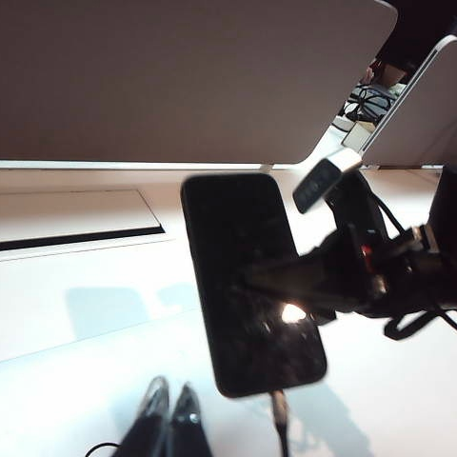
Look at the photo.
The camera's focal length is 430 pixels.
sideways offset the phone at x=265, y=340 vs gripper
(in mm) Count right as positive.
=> 42
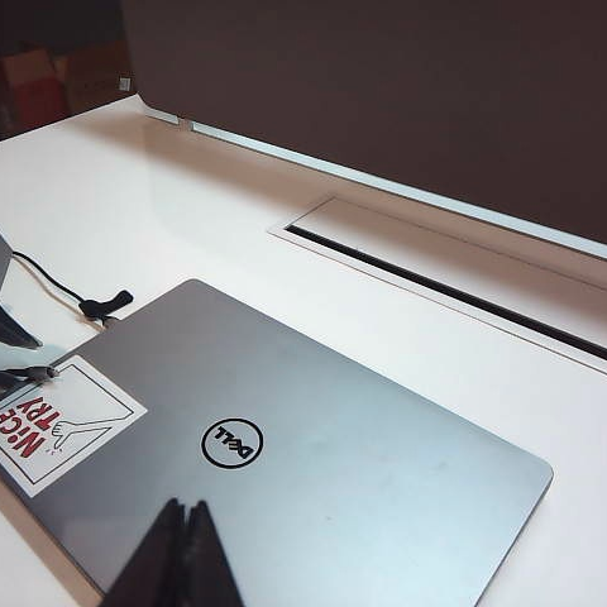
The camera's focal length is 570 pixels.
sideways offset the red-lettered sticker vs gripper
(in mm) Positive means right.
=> -128
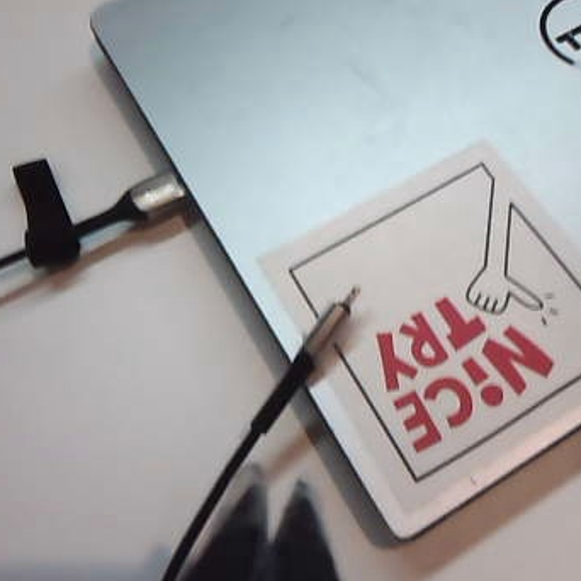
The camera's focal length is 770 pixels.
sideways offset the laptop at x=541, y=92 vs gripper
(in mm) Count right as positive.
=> 77
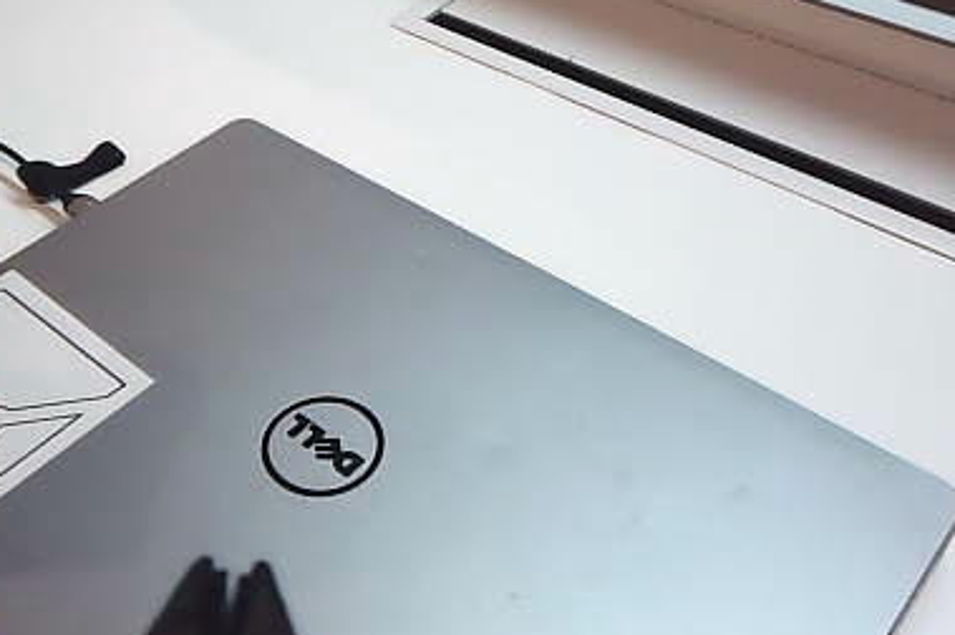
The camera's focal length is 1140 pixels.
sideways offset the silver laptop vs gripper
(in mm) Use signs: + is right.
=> 68
